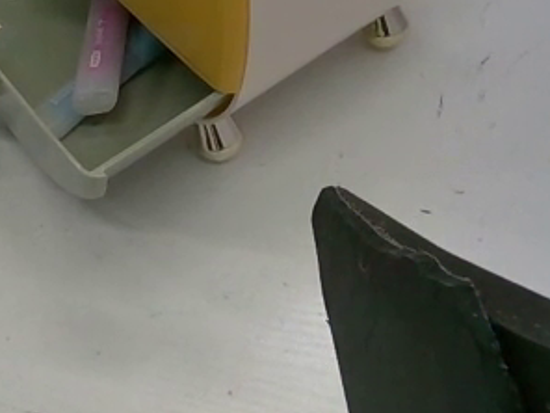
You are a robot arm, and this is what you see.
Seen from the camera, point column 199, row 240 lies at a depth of 14.7 in.
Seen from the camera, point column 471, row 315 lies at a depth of 3.6 in.
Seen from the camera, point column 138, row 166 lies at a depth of 15.5 in.
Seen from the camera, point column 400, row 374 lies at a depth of 4.4 in.
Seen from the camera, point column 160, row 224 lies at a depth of 14.8 in.
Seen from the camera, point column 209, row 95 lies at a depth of 12.3 in.
